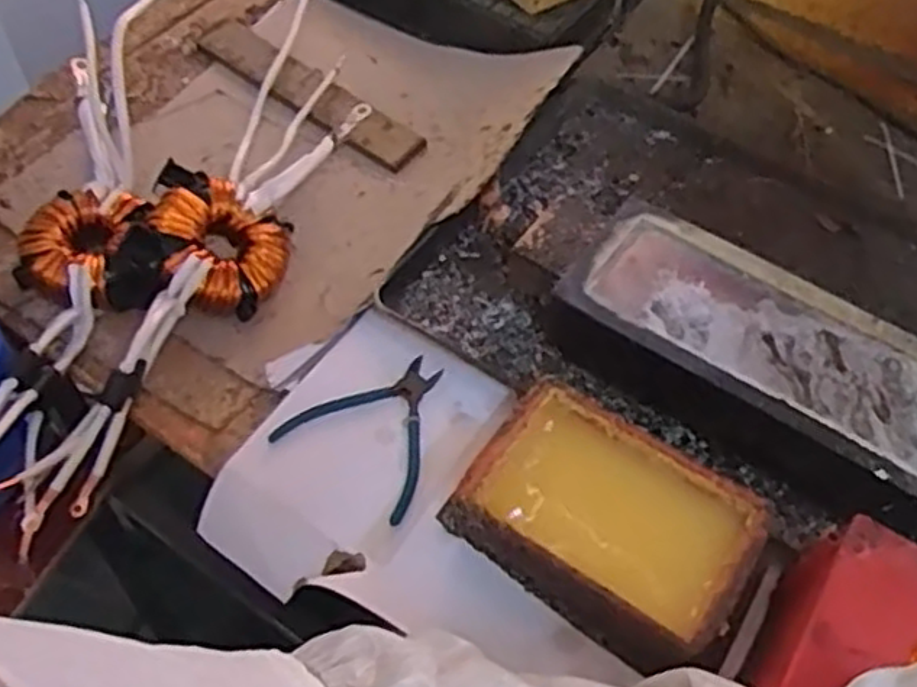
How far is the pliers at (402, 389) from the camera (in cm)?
74.0
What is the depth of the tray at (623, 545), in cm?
66.8
